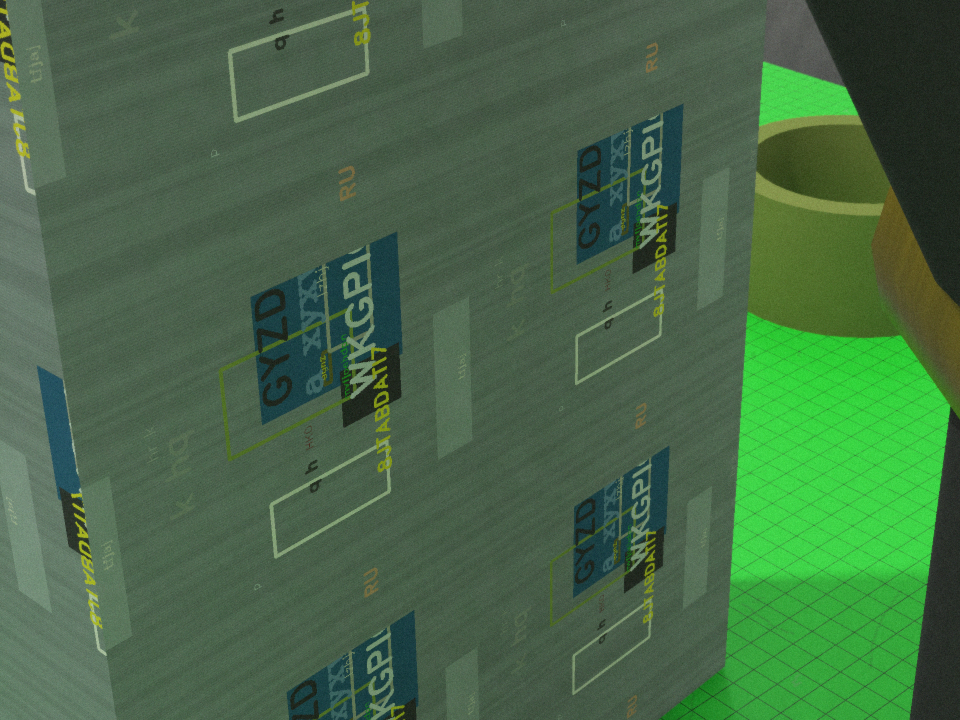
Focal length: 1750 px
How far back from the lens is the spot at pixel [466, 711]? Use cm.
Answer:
The depth is 38.1 cm.
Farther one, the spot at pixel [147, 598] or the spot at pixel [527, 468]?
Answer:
The spot at pixel [527, 468] is further.
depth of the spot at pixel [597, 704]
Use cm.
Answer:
The depth is 42.3 cm.
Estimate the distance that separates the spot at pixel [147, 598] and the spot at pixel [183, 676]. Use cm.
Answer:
About 2.1 cm apart.
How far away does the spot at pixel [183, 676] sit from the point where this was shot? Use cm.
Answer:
I'd say 31.0 cm.
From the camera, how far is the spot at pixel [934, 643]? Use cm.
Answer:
Depth: 29.4 cm.
